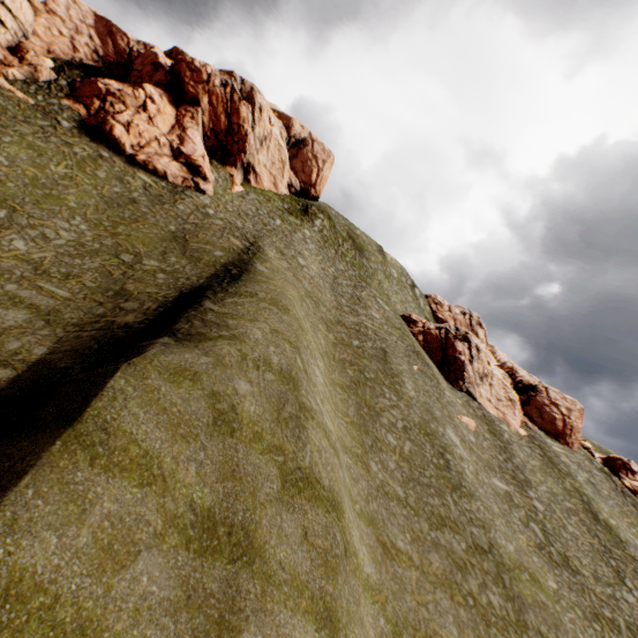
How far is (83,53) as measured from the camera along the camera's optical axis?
4120cm

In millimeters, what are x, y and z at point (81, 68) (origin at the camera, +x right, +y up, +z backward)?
(-25498, 26735, -39786)

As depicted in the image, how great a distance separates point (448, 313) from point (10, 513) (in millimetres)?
66037

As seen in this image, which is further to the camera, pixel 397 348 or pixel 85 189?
pixel 397 348

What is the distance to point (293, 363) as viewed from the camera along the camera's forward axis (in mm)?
17393

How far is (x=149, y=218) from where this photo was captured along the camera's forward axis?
1176 inches

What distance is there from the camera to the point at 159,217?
30.8 m

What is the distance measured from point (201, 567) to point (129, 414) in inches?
176

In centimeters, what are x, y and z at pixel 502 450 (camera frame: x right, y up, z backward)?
(1656, -1196, -3349)

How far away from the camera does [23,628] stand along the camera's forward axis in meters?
6.31

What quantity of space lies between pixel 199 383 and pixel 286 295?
11991 millimetres

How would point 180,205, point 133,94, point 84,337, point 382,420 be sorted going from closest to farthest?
1. point 84,337
2. point 382,420
3. point 180,205
4. point 133,94

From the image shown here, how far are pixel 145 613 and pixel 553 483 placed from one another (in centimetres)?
3619

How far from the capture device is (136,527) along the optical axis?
8.60 metres

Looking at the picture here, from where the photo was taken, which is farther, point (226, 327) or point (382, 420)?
point (382, 420)

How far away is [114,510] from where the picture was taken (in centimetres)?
854

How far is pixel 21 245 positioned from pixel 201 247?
11.4 m

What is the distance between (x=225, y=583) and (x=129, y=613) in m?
2.33

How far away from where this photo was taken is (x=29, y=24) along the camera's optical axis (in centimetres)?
3718

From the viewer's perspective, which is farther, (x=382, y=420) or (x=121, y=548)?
(x=382, y=420)

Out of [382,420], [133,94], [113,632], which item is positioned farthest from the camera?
[133,94]

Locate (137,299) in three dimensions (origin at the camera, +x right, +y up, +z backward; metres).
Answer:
(-9.97, 1.05, -20.06)

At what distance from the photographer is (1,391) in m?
13.0
